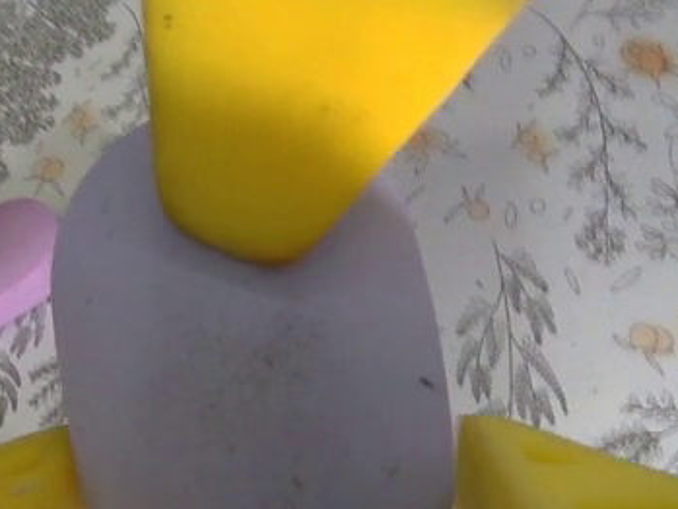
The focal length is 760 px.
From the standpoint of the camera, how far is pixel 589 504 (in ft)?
0.23

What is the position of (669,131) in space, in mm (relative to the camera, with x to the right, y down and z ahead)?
(132, -50, 313)

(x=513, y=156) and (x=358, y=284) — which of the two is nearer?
(x=358, y=284)

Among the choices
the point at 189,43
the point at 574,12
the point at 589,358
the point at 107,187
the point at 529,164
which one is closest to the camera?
the point at 189,43

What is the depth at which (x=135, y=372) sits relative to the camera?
7.6cm

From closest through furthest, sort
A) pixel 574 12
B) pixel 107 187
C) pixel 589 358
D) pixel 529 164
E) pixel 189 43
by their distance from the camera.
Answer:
pixel 189 43 → pixel 107 187 → pixel 589 358 → pixel 529 164 → pixel 574 12

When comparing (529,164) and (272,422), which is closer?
(272,422)

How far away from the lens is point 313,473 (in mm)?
79

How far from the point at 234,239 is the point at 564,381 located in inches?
8.60

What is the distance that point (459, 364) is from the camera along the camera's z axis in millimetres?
276

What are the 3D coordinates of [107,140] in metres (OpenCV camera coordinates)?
(-0.106, -0.052, 0.336)

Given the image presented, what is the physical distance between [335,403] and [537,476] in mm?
20

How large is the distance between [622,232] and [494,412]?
8.6 cm

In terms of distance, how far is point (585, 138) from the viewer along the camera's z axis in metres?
0.32

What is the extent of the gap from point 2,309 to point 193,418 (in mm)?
234

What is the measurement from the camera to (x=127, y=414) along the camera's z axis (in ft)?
0.25

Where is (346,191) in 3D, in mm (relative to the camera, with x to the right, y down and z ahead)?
(1, -6, 68)

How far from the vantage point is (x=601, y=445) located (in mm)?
260

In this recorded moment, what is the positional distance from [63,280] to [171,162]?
2.0cm

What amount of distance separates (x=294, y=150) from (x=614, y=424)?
0.23 metres

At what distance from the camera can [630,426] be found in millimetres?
262

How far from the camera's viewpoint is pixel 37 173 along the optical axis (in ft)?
1.08

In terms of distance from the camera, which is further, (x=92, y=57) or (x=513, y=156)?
(x=92, y=57)
